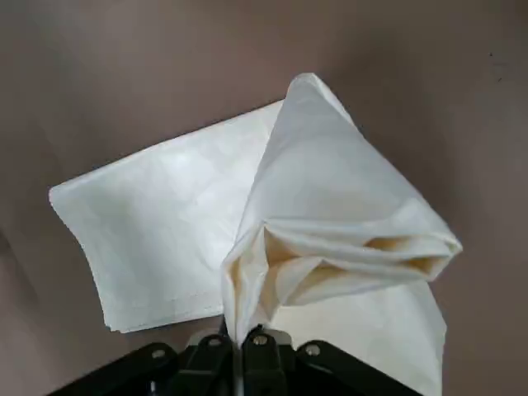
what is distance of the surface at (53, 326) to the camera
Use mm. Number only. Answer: 497
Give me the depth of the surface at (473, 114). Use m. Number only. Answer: 0.351
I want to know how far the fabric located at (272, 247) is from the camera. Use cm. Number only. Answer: 17.9
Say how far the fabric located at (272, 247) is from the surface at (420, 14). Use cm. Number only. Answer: 33.1
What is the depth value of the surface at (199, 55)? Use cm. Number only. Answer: 39.9
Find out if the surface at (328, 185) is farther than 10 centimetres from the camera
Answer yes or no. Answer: Yes.
